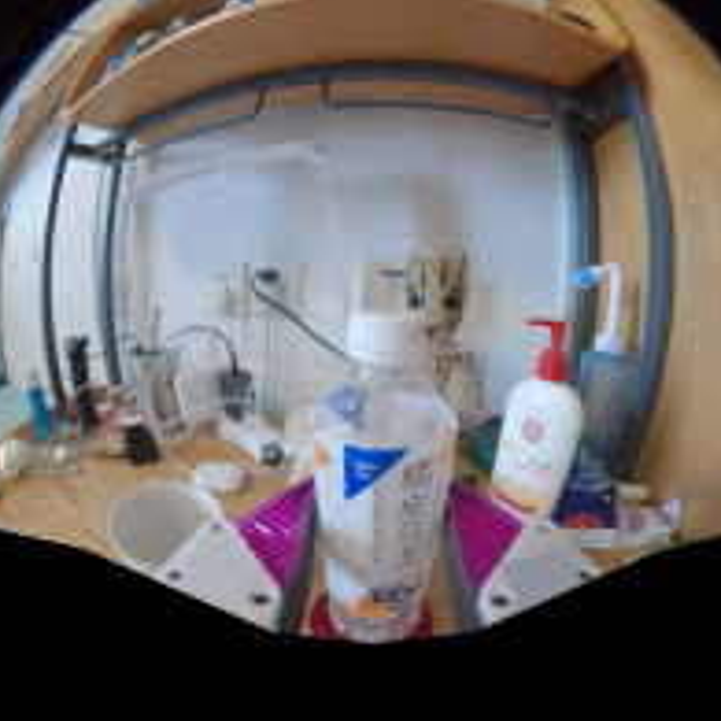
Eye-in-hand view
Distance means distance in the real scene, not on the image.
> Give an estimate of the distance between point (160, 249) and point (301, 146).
12.9 in
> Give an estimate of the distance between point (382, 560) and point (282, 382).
16.7 in
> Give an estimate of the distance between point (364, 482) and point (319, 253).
16.1 in
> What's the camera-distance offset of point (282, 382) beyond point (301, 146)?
6.9 in
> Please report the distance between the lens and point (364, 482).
3.8 in
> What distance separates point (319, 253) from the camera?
17.8 in
